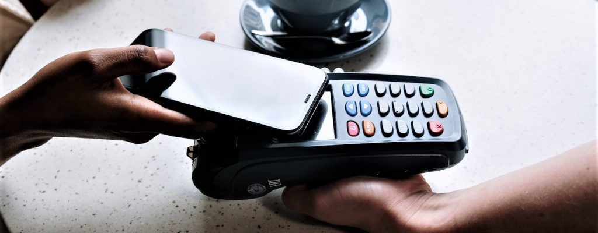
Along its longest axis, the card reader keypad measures 3.1 inches.
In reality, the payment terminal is 2.7 inches wide.
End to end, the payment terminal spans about 7.3 inches.
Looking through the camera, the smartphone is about 18.6 inches away.
